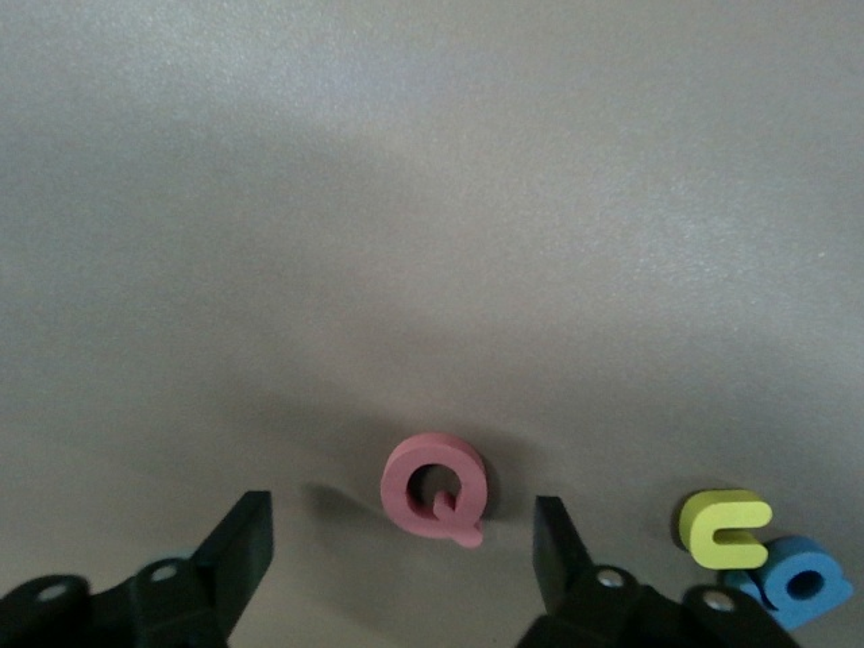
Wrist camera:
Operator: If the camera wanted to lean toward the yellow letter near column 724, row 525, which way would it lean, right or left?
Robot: Right.
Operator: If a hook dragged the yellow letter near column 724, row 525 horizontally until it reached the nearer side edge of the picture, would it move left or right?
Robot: Right.
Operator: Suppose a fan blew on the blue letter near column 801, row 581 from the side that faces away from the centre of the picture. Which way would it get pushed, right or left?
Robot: Left.
